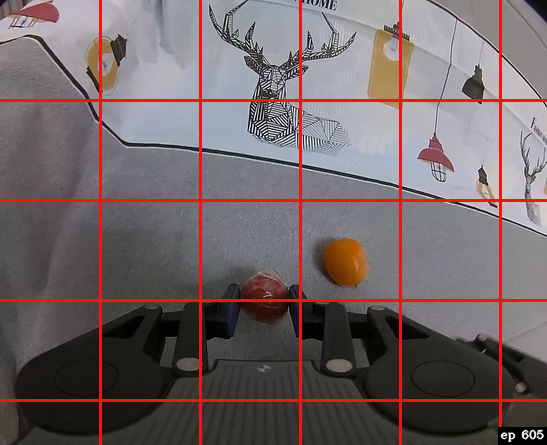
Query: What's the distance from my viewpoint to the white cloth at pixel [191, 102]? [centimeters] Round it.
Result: Around 27 cm.
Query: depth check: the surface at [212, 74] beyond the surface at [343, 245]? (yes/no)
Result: Yes
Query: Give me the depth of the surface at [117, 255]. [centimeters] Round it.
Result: It's roughly 18 cm from the lens.
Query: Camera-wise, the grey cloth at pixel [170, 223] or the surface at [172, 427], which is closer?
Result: The closer one is the surface at [172, 427].
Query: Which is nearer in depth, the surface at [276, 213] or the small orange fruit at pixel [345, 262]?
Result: Closer: the small orange fruit at pixel [345, 262]
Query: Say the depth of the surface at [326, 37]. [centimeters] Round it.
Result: 25 cm or so.
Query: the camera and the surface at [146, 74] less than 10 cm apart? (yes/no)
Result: No
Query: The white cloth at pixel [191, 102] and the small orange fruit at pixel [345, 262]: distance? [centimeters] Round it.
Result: I get 24 cm.
